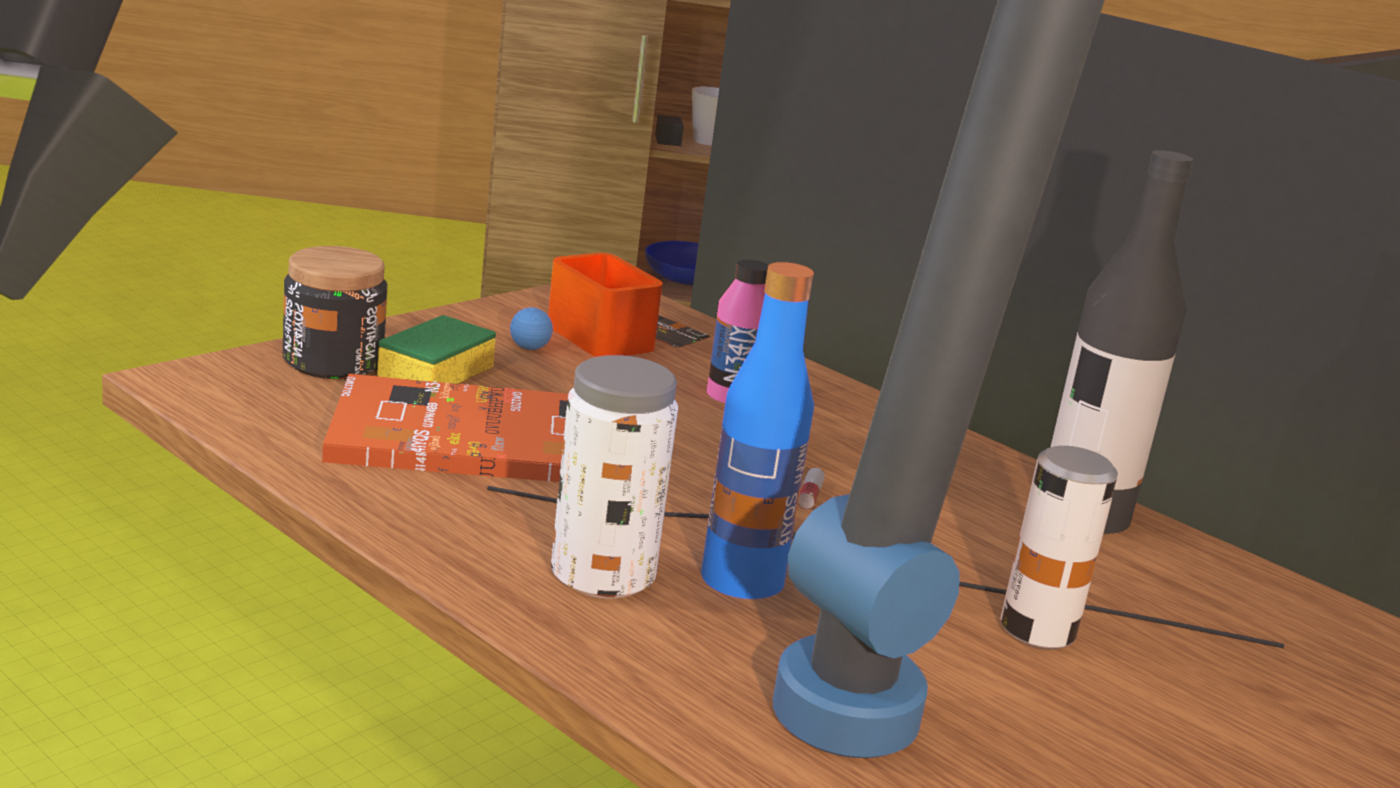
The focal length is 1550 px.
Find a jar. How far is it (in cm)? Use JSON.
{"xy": [334, 311], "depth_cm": 130.1}
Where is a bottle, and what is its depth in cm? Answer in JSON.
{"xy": [736, 325], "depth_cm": 136.4}
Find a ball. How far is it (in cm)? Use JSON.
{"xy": [531, 328], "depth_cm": 142.6}
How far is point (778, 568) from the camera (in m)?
1.076
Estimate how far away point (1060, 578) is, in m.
1.036
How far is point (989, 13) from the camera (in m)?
1.483
